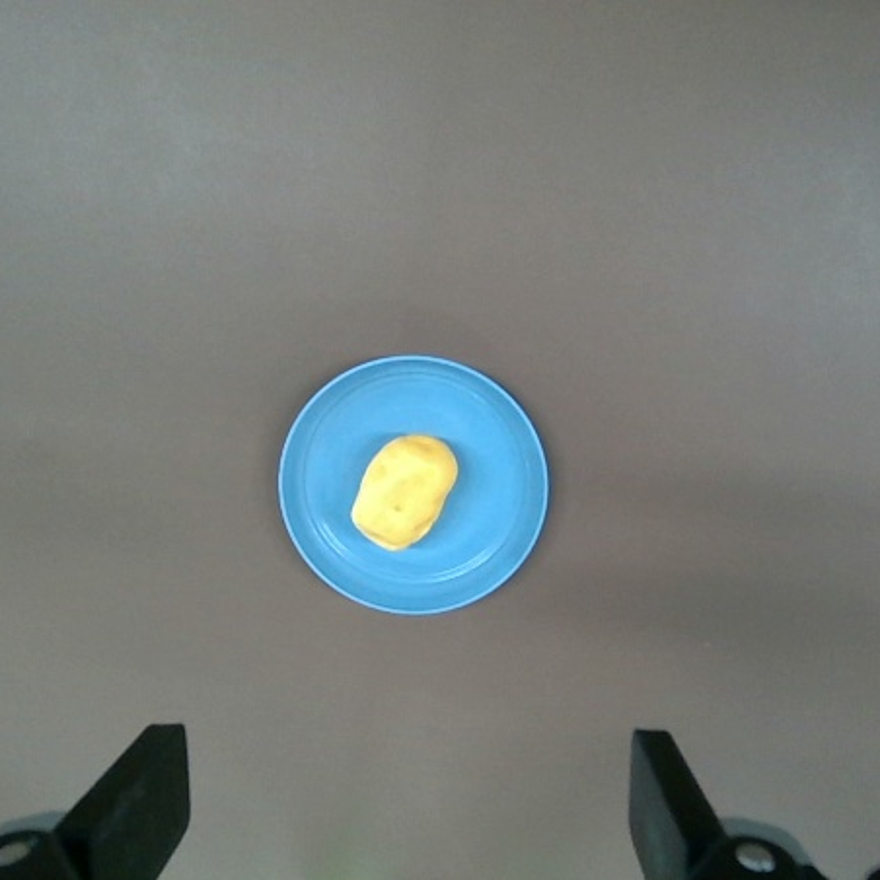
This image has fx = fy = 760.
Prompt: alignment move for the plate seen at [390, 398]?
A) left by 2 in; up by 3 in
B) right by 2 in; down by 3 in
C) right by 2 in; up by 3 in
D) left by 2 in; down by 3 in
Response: A) left by 2 in; up by 3 in

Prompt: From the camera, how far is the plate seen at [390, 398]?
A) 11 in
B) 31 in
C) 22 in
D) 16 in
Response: C) 22 in

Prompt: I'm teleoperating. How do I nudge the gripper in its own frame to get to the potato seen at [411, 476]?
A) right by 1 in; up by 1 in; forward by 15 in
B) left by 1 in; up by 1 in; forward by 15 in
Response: B) left by 1 in; up by 1 in; forward by 15 in

